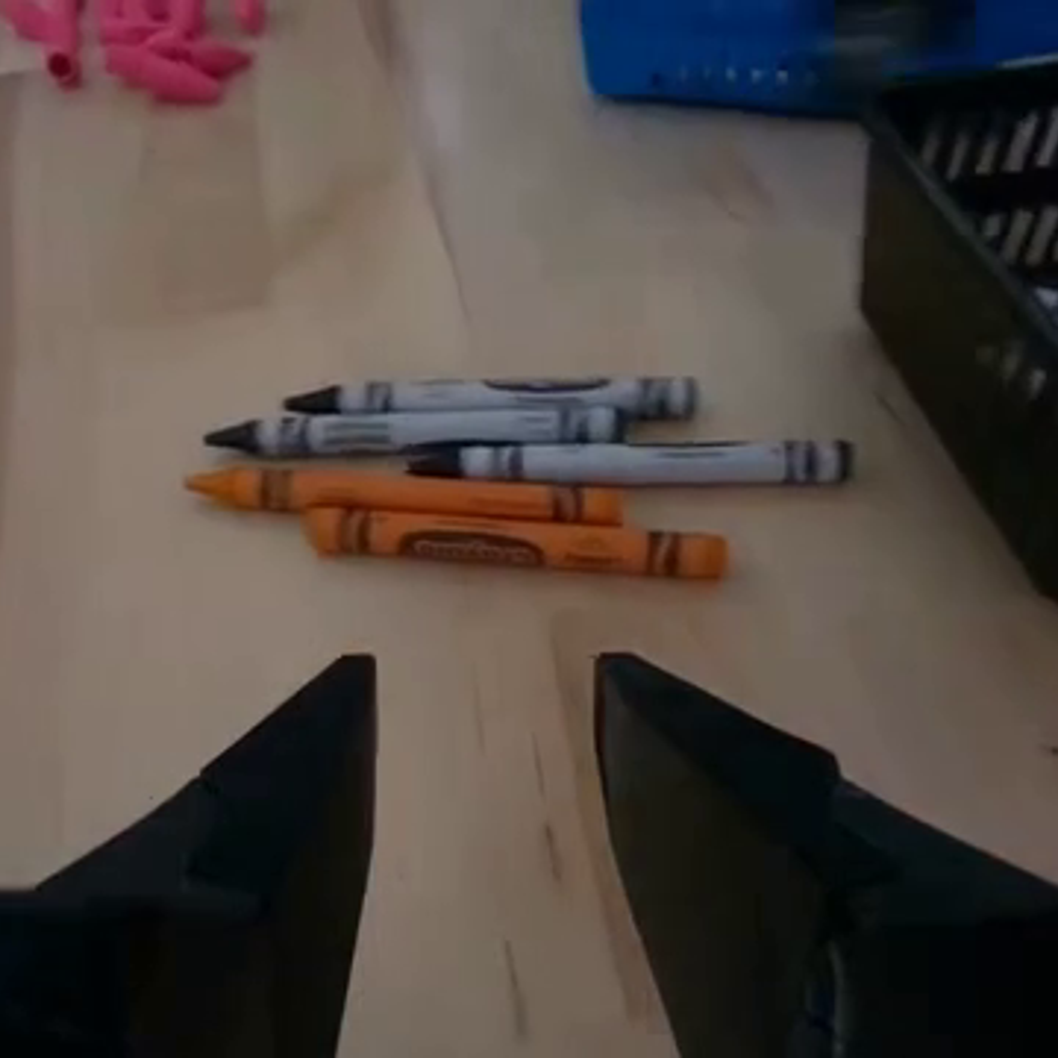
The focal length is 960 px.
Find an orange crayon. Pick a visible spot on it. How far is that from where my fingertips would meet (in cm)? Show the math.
Where the fingertips would meet: at (506, 704), depth ≈ 11.0 cm
Orange crayon: at (533, 545), depth ≈ 18.8 cm
Ahead = object depth - fingertip depth = 18.8 - 11.0 = 7.8 cm
Right of the fingertips ≈ 1.3 cm
Down from the fingertips ≈ -1.8 cm
Straight-line distance = √(ahead² + right² + down²) = √(7.8² + 1.3² + (-1.8)²) = 8.1 cm
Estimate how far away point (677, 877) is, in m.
0.082
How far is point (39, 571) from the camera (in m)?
0.200
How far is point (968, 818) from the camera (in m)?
0.156
